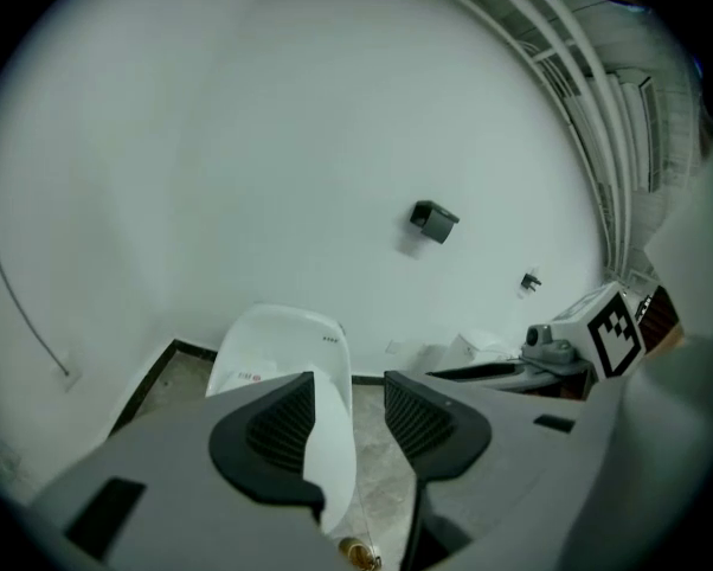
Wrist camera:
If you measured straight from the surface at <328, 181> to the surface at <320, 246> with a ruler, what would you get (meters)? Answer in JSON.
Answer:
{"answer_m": 0.265}
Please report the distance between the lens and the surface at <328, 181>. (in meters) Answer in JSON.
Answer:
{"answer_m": 0.640}
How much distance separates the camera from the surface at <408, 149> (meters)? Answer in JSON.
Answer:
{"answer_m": 0.640}
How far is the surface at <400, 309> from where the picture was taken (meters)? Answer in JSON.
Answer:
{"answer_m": 0.933}
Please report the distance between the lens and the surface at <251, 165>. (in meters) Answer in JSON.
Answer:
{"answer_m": 0.552}
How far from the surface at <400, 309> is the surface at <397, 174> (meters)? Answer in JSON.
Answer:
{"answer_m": 0.653}
